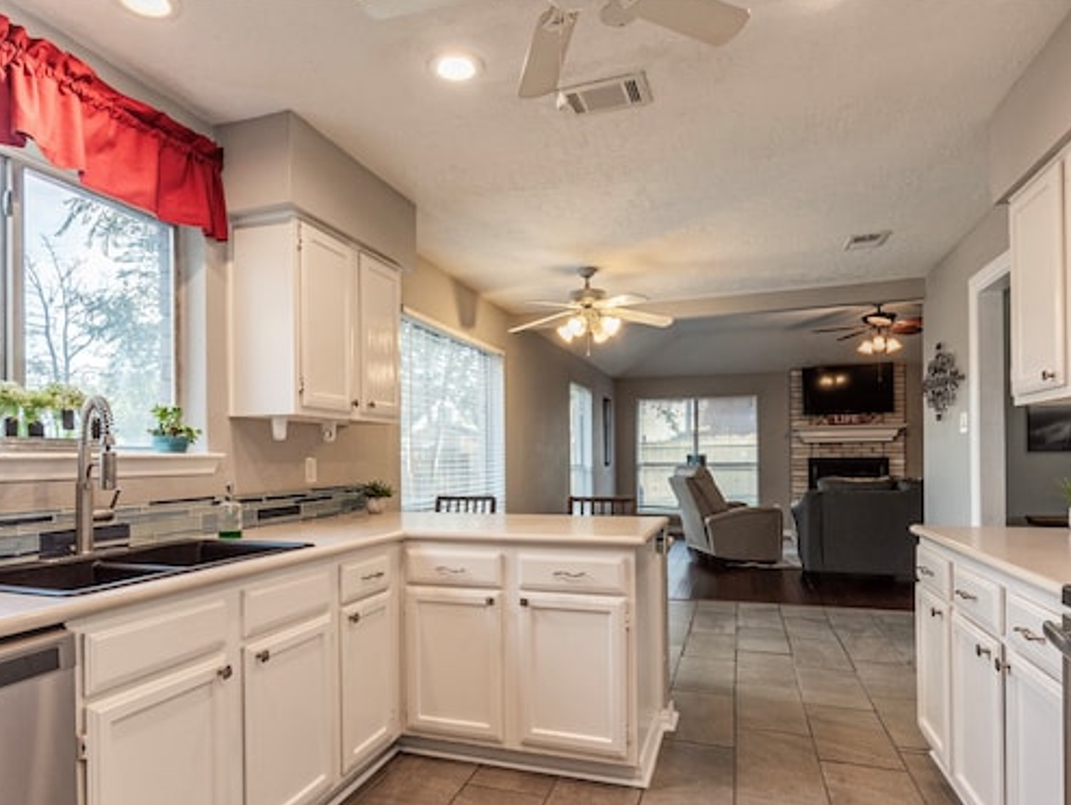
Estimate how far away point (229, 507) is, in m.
2.516
